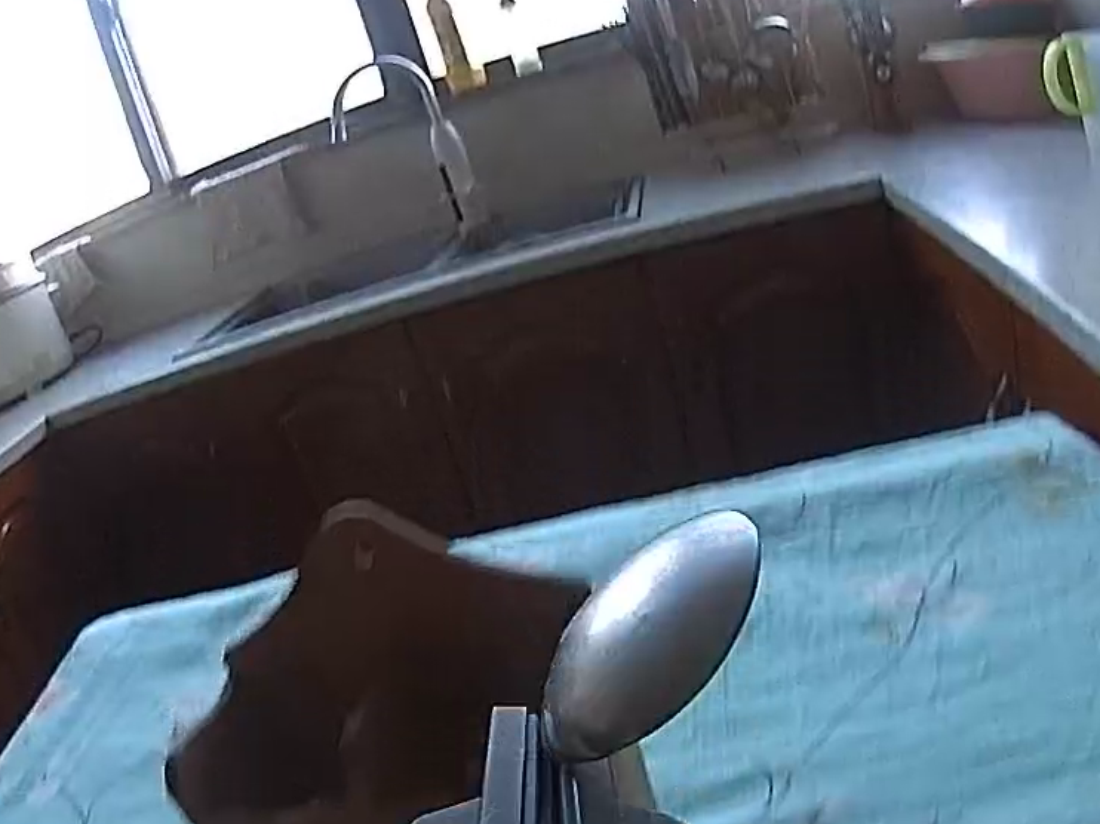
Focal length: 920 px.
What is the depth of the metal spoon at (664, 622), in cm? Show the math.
Physical size ≈ 3.7 cm
Opposite edges: (546, 741), (756, 531)
Size in pixels = √((756 − 546)² + (741 − 531)²) = 297 px
Depth = focal length × physical size / size in pixels = 920 × 3.7 / 297 = 11.5 cm
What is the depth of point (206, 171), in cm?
192.6
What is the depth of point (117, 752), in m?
0.54
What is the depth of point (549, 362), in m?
1.30
